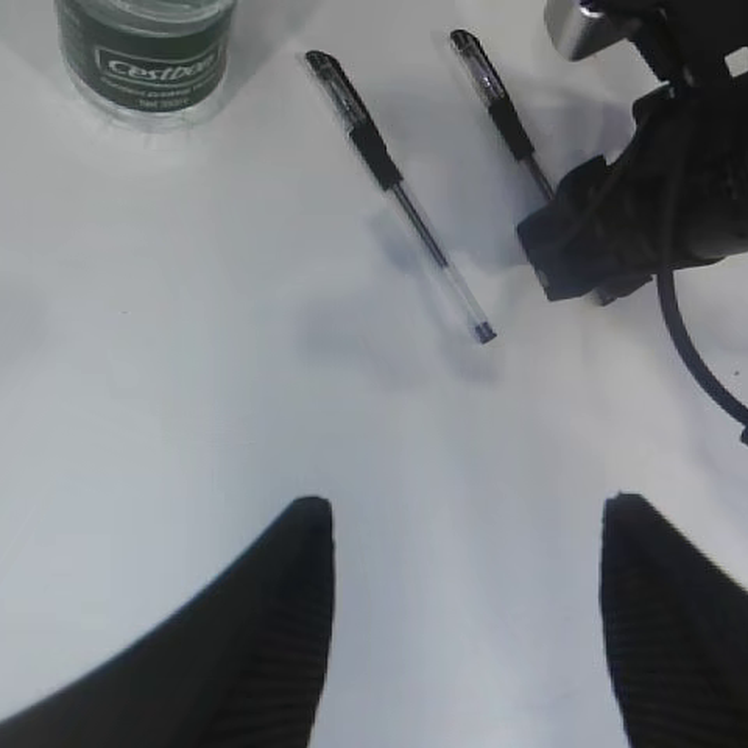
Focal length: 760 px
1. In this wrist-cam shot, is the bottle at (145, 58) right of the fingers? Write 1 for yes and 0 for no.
0
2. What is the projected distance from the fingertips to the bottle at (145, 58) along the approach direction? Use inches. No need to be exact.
7 inches ahead.
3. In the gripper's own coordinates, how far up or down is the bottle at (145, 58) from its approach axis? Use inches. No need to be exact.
Shift 3 inches up.
